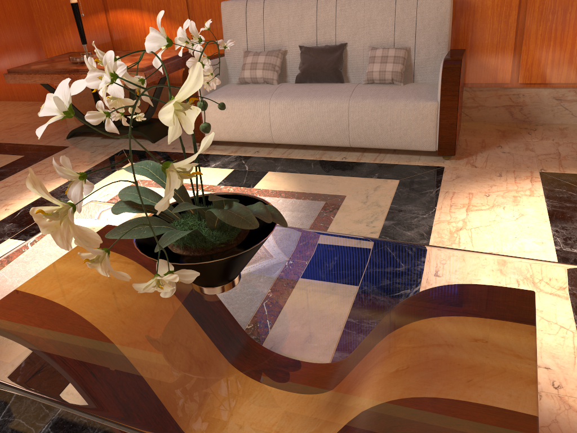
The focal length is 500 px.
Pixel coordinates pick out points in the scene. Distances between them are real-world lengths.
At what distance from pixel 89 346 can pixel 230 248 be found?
357 mm

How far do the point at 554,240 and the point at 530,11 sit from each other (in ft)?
5.70

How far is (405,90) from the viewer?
3.05 m

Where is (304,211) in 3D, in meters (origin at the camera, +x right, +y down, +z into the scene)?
(0.08, 0.08, 2.58)

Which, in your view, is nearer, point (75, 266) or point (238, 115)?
point (75, 266)

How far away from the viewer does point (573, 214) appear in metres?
2.32

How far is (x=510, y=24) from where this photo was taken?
3225 millimetres

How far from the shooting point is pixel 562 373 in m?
0.88

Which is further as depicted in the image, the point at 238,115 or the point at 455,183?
the point at 238,115

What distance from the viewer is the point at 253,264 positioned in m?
1.28

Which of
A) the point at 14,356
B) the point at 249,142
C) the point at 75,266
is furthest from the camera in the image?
the point at 249,142

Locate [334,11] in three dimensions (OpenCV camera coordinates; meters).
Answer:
(0.31, -1.22, 3.29)

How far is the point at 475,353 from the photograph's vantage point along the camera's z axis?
3.10 feet

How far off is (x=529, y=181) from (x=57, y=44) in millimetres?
4065

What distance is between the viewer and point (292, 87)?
10.9ft

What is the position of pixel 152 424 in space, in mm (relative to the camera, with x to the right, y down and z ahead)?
(-234, 393, 859)

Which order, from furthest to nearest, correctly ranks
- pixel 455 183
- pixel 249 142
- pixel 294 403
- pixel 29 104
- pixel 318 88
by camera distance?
1. pixel 29 104
2. pixel 249 142
3. pixel 318 88
4. pixel 455 183
5. pixel 294 403

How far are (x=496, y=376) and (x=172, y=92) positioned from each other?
3.95 m

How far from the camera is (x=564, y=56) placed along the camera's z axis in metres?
3.20

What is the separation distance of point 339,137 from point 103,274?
248cm

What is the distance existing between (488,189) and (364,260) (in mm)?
1629

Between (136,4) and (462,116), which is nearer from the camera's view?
(462,116)

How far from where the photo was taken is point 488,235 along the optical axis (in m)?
2.22
